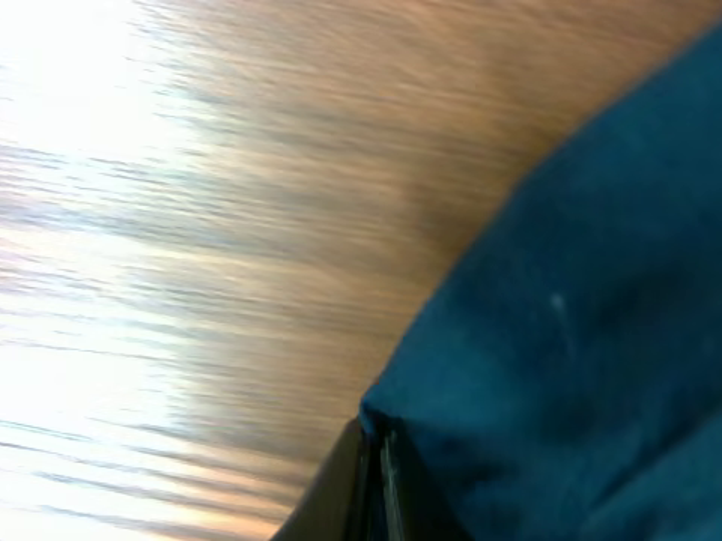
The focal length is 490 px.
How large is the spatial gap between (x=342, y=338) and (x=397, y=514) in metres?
0.04

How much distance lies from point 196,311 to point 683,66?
101 mm

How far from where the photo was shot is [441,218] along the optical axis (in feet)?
0.30

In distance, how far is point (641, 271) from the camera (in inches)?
3.65

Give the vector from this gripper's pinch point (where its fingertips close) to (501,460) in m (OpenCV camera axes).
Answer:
(0.027, 0.006, 0.006)

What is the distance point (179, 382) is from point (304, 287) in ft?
0.10

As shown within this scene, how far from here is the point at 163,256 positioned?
0.09m

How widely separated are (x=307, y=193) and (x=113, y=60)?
0.132 ft

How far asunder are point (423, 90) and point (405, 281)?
0.04 metres

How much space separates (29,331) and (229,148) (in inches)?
2.05

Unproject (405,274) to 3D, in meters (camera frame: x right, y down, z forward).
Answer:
(0.009, 0.001, 0.093)

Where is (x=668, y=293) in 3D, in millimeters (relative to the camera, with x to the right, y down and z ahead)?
(61, 5, 94)

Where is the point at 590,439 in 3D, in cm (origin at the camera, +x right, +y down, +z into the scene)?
(4.8, 3.6, 10.0)

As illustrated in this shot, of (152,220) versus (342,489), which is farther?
(152,220)

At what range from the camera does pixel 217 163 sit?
0.09 metres

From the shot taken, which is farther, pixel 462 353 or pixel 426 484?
pixel 462 353

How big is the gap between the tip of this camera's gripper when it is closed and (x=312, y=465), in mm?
15

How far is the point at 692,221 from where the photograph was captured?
0.09m

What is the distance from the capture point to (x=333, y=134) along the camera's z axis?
88mm

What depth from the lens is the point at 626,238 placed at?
3.59 inches

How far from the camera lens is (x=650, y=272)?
93 mm

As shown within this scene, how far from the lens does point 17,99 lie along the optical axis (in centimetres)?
8.7

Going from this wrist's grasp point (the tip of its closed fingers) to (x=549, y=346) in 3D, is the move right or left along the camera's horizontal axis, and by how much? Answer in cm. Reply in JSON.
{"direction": "right", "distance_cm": 3.5}

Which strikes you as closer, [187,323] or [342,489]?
[342,489]
